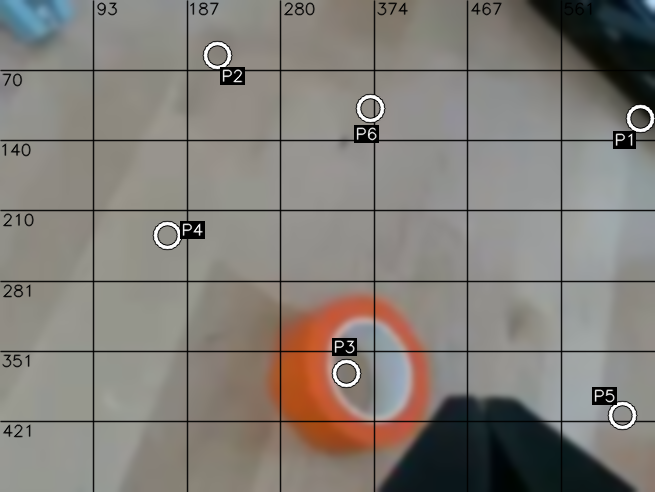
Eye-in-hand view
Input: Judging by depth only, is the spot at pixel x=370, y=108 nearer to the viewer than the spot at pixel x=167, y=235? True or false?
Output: False
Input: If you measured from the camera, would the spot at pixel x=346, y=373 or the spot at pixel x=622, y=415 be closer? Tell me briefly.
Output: The spot at pixel x=346, y=373 is nearer.
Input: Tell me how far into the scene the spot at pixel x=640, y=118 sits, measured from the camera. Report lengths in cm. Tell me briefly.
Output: 58.3 centimeters, roughly.
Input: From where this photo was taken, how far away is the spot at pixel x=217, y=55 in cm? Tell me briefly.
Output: That's 37.4 centimeters.
